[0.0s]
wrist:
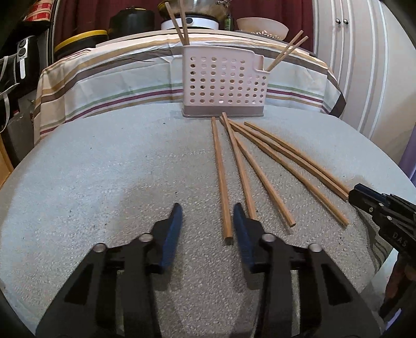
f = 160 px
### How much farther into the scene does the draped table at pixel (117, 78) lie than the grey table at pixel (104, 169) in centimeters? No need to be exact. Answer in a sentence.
It's 23cm farther away.

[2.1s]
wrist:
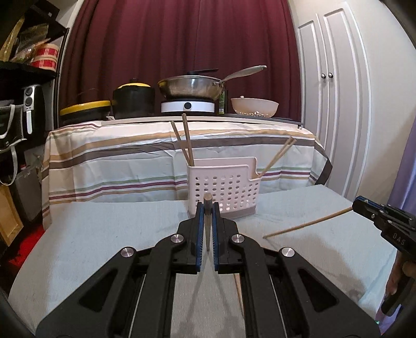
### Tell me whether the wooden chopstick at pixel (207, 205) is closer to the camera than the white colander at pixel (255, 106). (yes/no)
yes

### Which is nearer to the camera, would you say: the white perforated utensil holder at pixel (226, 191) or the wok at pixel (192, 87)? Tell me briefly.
Should be the white perforated utensil holder.

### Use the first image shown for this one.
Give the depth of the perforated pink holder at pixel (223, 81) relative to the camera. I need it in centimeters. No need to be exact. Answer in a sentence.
I'd say 28cm.

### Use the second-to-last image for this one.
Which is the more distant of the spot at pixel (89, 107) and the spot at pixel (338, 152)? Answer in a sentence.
The spot at pixel (89, 107) sits farther back.

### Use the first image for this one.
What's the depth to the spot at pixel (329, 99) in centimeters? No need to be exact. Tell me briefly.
About 50cm from the camera.

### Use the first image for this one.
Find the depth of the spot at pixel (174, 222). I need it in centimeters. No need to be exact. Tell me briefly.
Close to 10cm.

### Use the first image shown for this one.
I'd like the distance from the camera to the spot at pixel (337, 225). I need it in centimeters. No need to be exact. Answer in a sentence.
The spot at pixel (337, 225) sits about 11cm away.

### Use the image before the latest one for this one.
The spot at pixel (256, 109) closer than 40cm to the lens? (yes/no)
yes

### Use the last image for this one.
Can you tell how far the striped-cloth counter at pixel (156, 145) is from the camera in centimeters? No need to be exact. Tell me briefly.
About 51cm from the camera.

